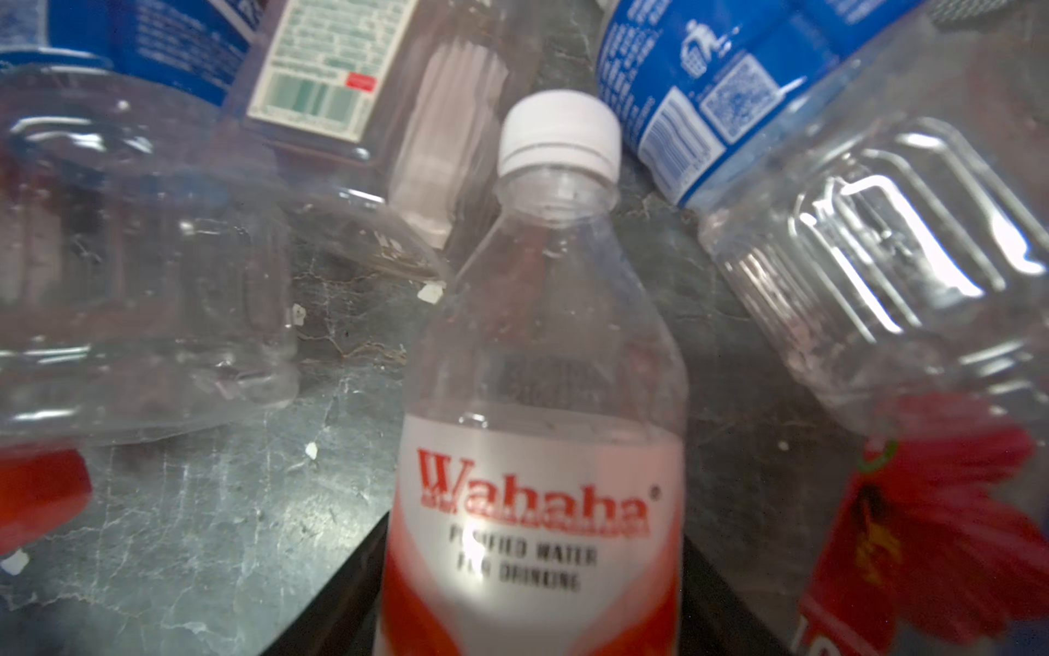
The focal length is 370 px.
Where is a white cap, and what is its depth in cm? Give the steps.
Position in the image: (559, 128)
Opposite edges: (502, 131), (620, 137)
Size in pixels = √((620 - 502)² + (137 - 131)²) = 118 px
Physical size ≈ 2.9 cm
Depth = focal length · physical size / size in pixels = 370 · 2.9 / 118 = 9.1 cm
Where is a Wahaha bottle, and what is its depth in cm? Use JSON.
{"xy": [533, 556], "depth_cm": 5.6}
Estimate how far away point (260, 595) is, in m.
0.117
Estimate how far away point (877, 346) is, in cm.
7.9
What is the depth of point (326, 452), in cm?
12.3
